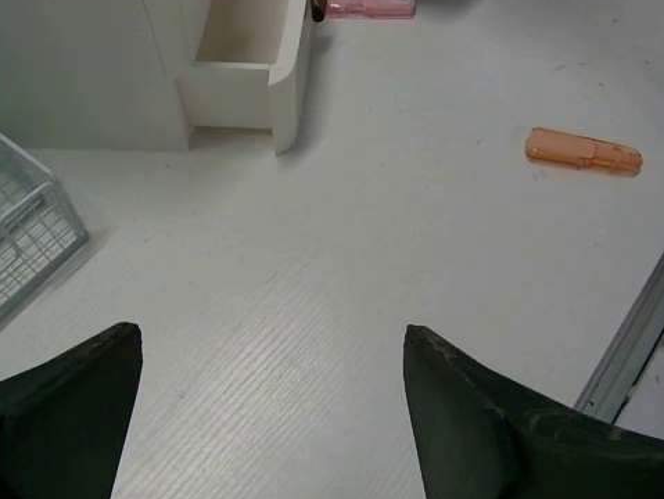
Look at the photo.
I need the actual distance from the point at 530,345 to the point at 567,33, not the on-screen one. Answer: Approx. 31.0 centimetres.
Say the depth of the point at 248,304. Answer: Approx. 37.8 centimetres.
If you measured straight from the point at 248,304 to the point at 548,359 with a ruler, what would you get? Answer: Approx. 20.4 centimetres.
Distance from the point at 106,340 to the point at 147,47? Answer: Approx. 28.2 centimetres.
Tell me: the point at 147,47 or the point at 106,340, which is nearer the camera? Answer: The point at 106,340.
